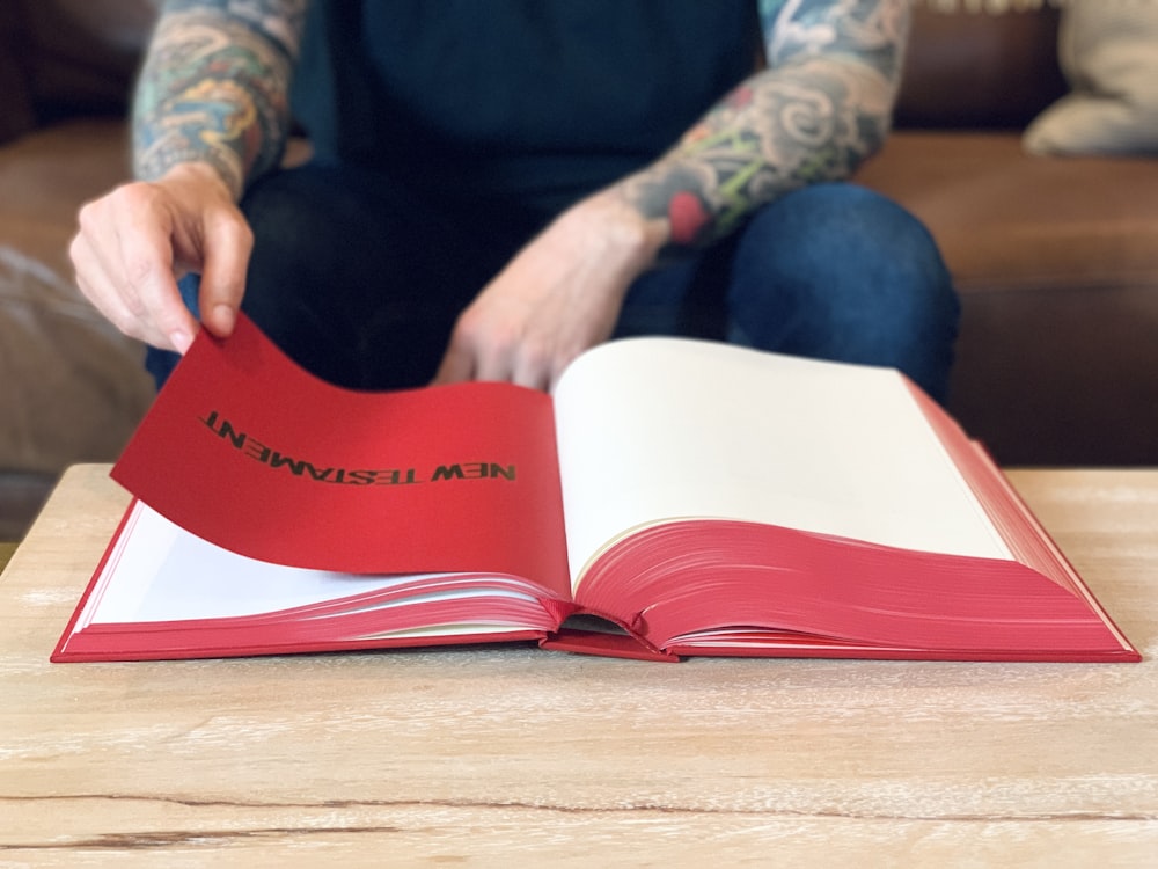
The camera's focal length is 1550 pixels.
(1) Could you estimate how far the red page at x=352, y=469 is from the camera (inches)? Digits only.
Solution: 26.6
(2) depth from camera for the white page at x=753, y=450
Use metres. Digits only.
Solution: 0.688
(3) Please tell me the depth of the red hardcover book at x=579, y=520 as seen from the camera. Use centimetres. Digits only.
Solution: 65.1
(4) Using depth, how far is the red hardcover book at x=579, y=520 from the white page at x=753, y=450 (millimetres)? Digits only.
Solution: 90
